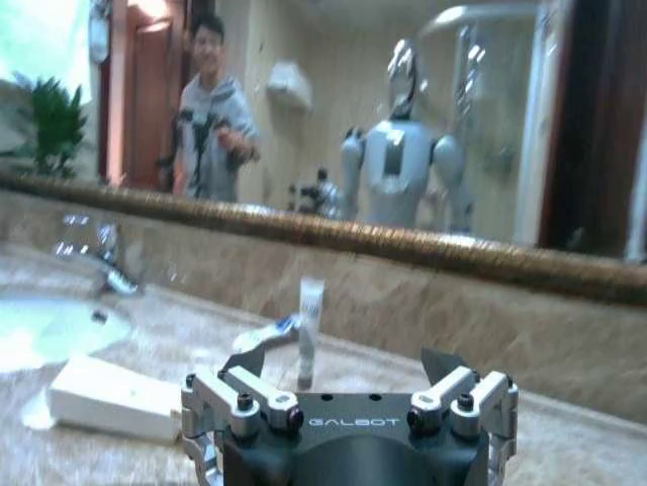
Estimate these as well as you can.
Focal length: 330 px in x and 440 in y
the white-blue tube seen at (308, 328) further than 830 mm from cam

no

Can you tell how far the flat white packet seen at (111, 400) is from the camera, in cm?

~33.3 cm

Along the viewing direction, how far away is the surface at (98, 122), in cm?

~171.9 cm

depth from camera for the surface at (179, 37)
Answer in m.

~2.318 m

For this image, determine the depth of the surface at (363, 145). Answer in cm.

~147.7 cm

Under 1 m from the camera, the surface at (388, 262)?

yes

